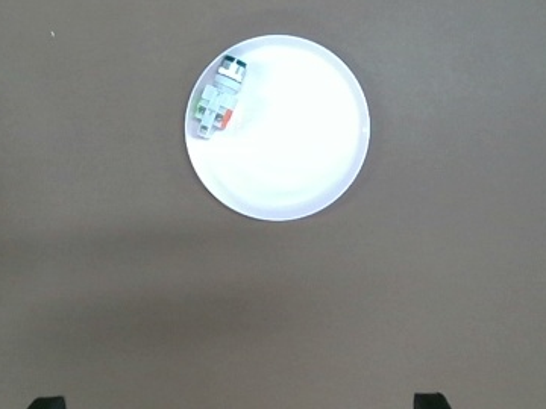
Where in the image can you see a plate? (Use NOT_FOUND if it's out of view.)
299,153

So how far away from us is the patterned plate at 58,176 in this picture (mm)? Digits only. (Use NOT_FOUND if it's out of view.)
NOT_FOUND

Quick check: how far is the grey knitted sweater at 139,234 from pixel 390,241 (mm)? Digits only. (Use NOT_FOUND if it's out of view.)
NOT_FOUND

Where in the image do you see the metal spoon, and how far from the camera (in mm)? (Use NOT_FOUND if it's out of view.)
NOT_FOUND

